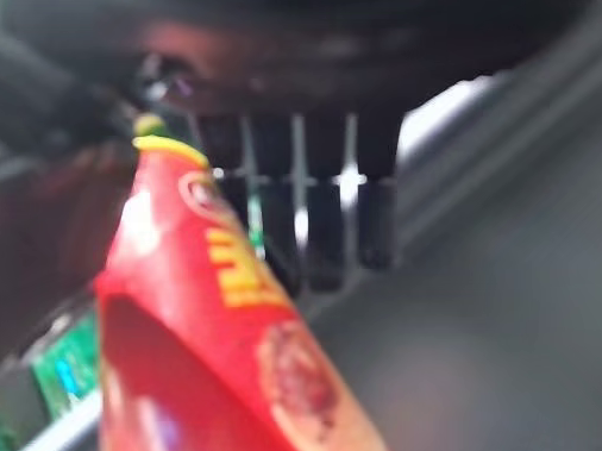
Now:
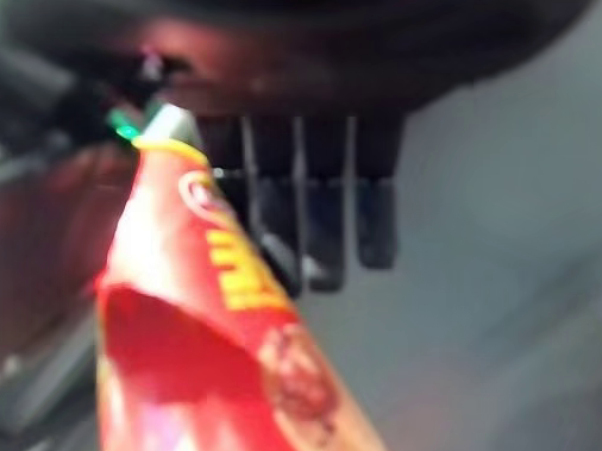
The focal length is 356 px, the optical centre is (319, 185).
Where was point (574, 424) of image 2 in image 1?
out of view
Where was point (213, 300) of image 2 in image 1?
moved
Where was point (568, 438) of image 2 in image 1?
out of view
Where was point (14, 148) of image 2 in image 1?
on the gripper
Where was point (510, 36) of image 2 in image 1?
on the gripper
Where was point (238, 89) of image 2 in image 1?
on the gripper
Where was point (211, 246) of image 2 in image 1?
moved
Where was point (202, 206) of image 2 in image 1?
moved
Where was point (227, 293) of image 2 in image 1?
moved
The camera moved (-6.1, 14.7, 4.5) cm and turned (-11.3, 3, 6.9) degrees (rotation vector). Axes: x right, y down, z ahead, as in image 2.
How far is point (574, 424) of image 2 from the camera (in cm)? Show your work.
Same point in image 1: out of view, so can't triangulate
Estimated depth ≈ 33.1 cm
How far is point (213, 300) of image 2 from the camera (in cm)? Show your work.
Same point in image 1: it moved, so can't triangulate
Estimated depth ≈ 7.8 cm
